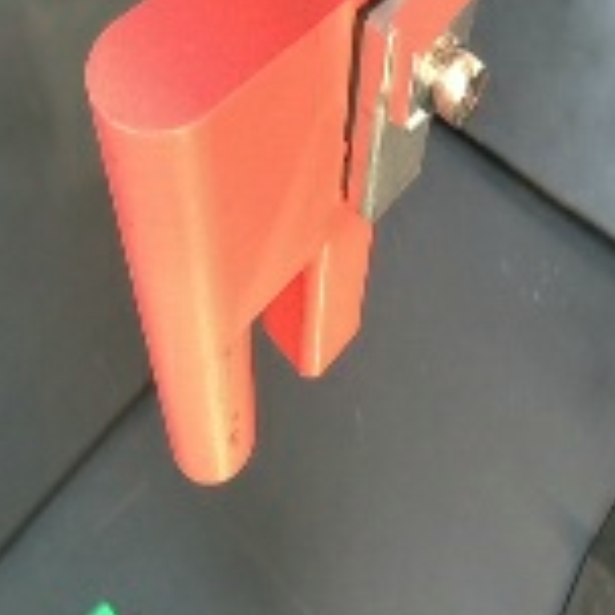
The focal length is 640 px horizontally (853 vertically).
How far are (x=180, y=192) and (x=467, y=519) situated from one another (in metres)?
0.251

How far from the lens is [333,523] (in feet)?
1.027

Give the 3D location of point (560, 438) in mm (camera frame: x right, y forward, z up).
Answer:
(133, 340, -52)

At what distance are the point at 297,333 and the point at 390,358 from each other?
0.576 feet

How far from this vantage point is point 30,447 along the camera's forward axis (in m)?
0.297

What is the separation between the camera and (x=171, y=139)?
0.328 feet

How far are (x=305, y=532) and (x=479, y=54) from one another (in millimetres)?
264

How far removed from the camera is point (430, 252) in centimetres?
39.1

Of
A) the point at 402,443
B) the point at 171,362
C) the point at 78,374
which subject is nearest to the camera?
the point at 171,362

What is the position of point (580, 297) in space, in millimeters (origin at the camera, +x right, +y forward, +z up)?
(163, 382, 5)

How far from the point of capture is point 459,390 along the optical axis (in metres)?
0.350

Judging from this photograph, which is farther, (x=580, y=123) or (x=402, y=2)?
(x=580, y=123)

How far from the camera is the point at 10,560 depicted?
0.970 feet

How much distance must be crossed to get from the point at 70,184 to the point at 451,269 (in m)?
0.221

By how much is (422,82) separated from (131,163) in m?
0.056

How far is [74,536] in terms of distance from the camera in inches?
11.91

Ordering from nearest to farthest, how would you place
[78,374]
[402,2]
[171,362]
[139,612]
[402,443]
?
1. [402,2]
2. [171,362]
3. [139,612]
4. [78,374]
5. [402,443]

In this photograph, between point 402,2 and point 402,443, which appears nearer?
point 402,2

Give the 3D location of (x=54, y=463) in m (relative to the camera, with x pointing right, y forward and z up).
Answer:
(-0.121, 0.304, -0.056)

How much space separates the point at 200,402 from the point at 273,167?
0.165 ft

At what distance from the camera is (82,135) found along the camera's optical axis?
1.001 feet

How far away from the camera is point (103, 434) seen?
32.0 centimetres

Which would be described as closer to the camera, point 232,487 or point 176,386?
point 176,386
